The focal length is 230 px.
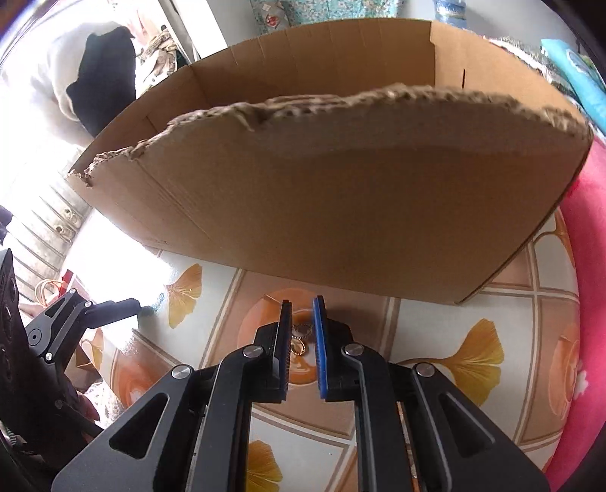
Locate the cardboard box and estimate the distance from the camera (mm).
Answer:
(341, 197), 62 mm

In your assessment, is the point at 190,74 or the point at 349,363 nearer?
the point at 349,363

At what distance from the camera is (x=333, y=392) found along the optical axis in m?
0.067

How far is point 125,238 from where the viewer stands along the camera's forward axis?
0.741ft

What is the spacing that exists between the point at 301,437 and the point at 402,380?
2.80 inches

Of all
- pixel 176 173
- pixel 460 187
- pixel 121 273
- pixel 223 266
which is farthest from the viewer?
pixel 121 273

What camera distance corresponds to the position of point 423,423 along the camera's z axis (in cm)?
4.8

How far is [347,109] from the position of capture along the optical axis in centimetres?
3.8

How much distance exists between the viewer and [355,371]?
7.3 cm

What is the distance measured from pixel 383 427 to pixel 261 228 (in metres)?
0.081

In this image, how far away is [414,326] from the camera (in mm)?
111

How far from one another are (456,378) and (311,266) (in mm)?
100

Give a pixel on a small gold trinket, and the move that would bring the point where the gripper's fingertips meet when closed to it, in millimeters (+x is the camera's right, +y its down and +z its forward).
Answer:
(301, 334), offset (0, 11, -4)

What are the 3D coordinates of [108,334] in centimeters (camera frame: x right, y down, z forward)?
(-19.0, 8.3, 16.1)

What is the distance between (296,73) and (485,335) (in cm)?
29.3

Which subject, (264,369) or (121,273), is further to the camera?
(121,273)

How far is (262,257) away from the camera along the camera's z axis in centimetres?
12.2

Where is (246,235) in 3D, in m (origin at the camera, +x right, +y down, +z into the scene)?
(-0.024, -0.006, 0.103)

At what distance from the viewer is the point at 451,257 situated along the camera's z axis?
2.77 inches

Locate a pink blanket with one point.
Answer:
[591, 265]
